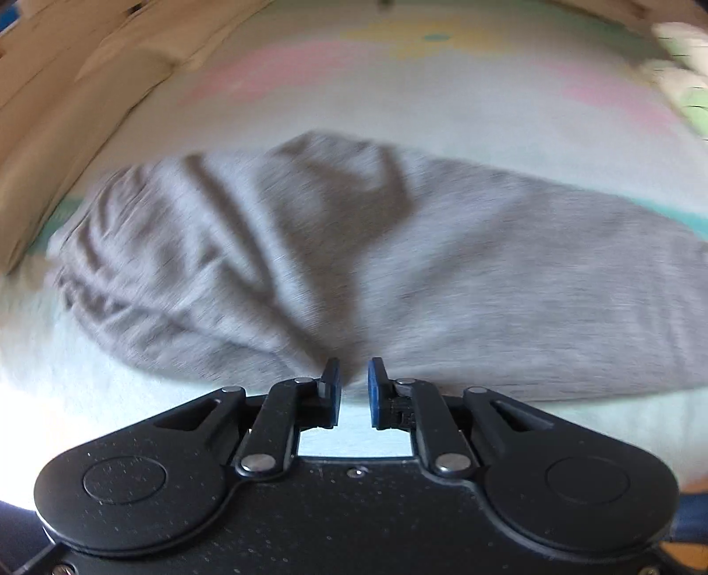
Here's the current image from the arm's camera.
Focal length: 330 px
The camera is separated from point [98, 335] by 22.6 centimetres.
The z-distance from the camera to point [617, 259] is 22.9 centimetres.
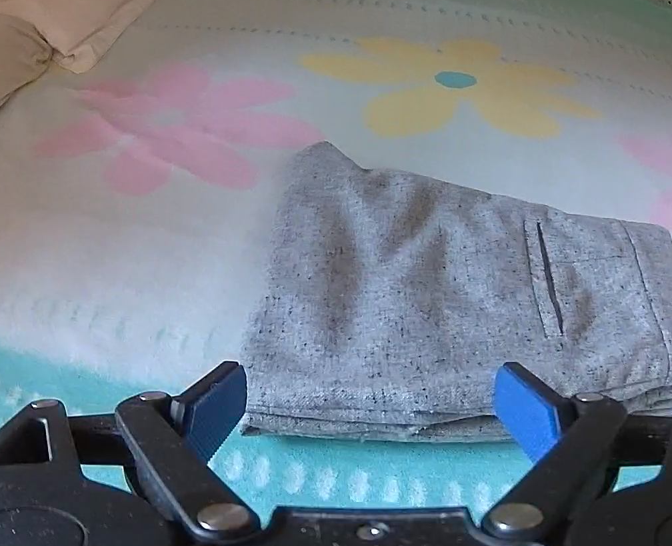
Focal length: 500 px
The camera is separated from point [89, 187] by 37.5 centimetres.
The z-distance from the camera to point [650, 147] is 42.7 centimetres.
